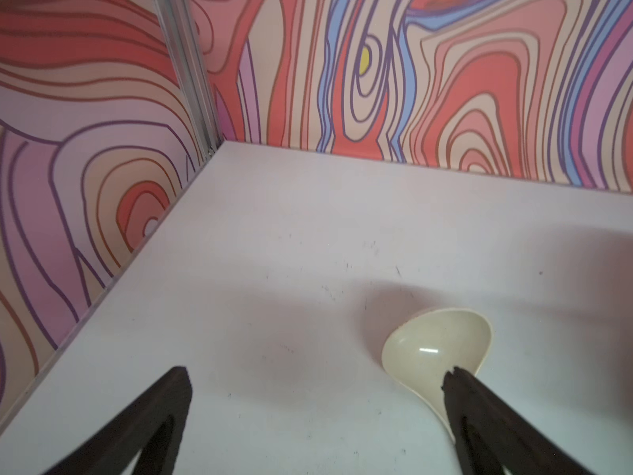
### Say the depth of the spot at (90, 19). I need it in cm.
Looks like 28.0 centimeters.

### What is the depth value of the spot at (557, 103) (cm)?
Somewhere near 38.0 centimeters.

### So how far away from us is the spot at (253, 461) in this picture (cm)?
About 20.3 centimeters from the camera.

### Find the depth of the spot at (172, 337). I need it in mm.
Approximately 260 millimeters.

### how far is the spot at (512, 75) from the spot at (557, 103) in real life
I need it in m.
About 0.081 meters.

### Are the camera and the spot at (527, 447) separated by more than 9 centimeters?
No

